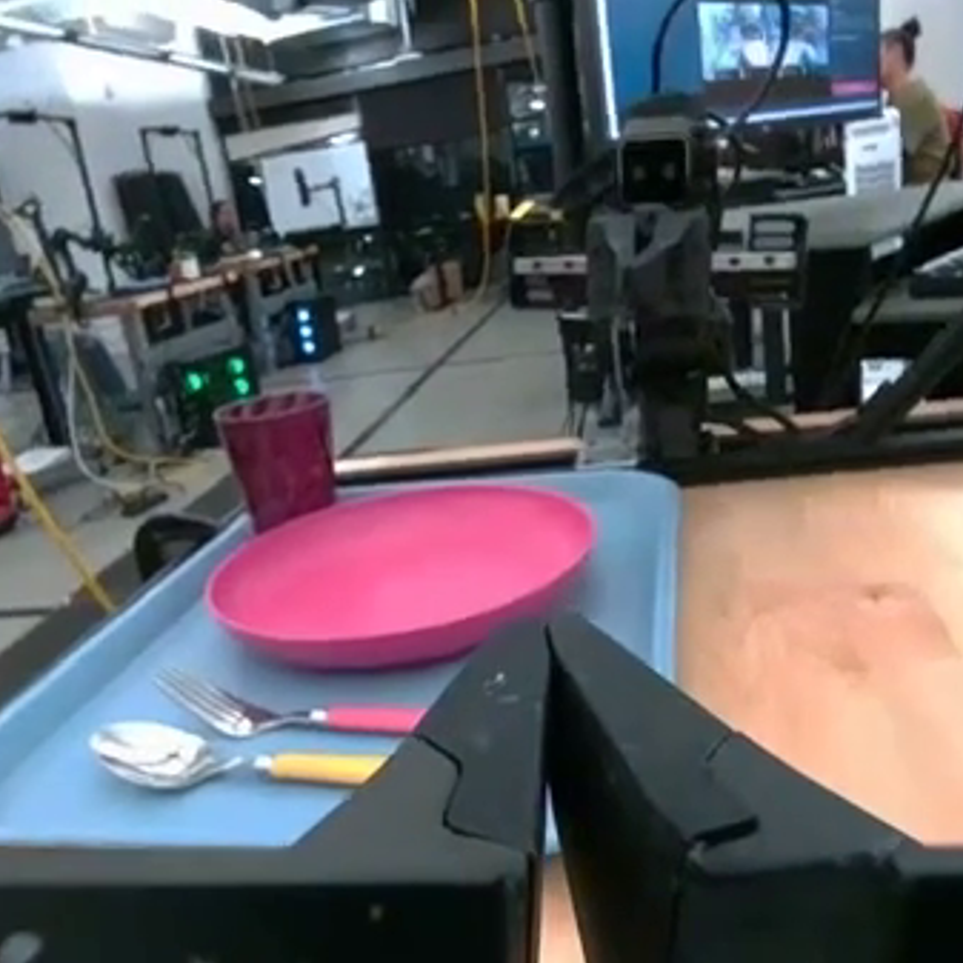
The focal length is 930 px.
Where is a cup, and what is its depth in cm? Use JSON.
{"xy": [272, 424], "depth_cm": 69.0}
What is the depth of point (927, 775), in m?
0.37
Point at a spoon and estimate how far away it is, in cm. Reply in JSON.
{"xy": [144, 750], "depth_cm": 44.7}
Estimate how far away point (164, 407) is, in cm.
509.6
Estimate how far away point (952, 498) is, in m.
0.64
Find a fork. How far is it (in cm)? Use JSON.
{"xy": [232, 715], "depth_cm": 49.5}
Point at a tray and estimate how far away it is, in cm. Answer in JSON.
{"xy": [18, 790], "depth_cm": 46.2}
